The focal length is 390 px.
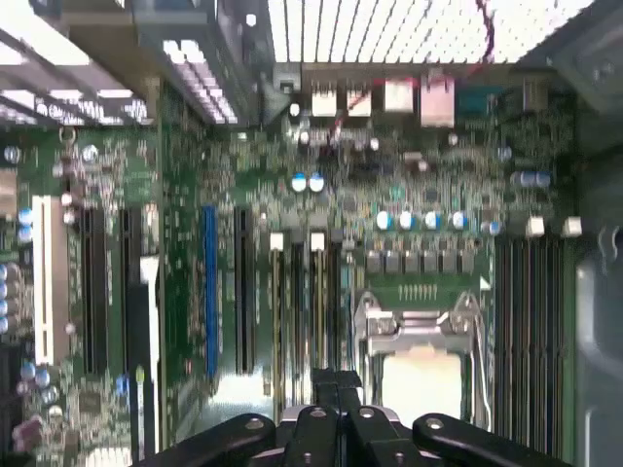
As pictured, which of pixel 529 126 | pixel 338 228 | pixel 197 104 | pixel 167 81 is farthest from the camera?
pixel 529 126

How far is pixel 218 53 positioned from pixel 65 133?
135 mm

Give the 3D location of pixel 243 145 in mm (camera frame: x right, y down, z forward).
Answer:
(-36, -52, 212)

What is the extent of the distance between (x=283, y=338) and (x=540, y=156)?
6.97 inches

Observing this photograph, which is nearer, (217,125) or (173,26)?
(173,26)

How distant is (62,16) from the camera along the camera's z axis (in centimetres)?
10.2

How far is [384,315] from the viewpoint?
21.2cm

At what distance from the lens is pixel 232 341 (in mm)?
213

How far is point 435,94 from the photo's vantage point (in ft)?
0.61

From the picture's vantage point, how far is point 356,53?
0.17 meters

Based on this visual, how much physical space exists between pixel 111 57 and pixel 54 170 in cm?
10.8

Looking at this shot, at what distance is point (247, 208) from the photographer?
0.21 metres

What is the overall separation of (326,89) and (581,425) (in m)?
0.23

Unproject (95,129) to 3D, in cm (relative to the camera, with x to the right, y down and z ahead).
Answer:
(-11.7, -6.0, 20.9)

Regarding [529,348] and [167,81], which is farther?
[529,348]

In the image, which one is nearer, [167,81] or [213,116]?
[167,81]

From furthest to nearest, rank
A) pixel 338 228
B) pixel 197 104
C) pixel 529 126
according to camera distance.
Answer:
pixel 529 126
pixel 338 228
pixel 197 104

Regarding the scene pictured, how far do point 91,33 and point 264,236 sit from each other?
0.409 feet

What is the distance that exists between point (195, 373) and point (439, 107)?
0.17 m

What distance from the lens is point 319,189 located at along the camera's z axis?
20.4 centimetres

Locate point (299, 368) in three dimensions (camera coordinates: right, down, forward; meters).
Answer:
(-0.006, 0.071, 0.211)

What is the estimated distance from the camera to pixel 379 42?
0.16 m

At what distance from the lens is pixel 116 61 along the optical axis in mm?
125
